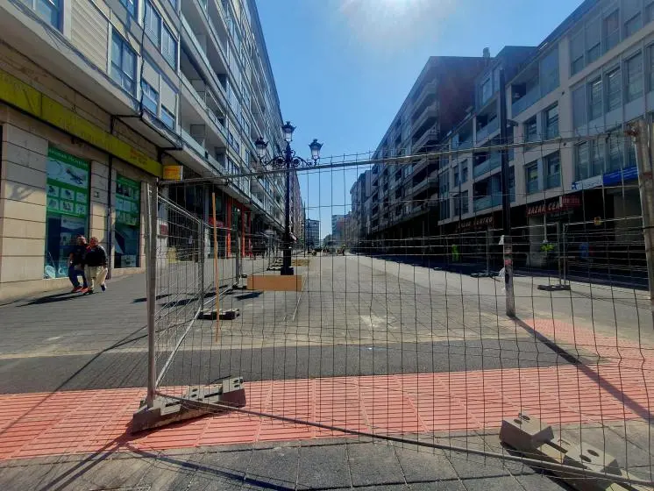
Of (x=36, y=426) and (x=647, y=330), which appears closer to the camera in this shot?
(x=36, y=426)

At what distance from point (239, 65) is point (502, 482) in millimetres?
34928

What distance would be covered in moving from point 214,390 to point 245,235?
14.3ft

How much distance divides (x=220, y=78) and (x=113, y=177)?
16624 mm

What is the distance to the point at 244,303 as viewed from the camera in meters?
8.64

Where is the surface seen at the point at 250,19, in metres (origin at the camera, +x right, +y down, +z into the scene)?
(-7.97, -23.46, 35.56)

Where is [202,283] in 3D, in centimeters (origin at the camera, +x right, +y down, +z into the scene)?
(-224, 69, 615)

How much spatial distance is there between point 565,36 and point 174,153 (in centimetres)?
2320

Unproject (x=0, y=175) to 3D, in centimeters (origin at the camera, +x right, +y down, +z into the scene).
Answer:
(-839, -179, 879)

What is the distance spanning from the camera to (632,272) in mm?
3959

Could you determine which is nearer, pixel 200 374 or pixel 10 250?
pixel 200 374

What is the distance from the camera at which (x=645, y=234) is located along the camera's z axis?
2.30m

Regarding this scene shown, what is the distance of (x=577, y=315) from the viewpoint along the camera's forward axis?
7410 millimetres

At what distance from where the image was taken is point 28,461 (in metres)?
2.40

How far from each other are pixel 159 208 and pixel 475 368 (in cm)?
395

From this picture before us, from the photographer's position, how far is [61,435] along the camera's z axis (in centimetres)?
274

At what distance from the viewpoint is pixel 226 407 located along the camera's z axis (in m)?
2.89

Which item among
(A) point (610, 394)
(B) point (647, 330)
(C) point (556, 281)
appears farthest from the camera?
(C) point (556, 281)

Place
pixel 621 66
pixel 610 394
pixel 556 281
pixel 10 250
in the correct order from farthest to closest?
pixel 621 66 → pixel 556 281 → pixel 10 250 → pixel 610 394

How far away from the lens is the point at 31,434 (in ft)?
9.05

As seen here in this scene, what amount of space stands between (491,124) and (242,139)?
72.8ft

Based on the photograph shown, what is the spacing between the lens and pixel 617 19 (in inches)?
661

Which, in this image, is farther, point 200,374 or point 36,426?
point 200,374
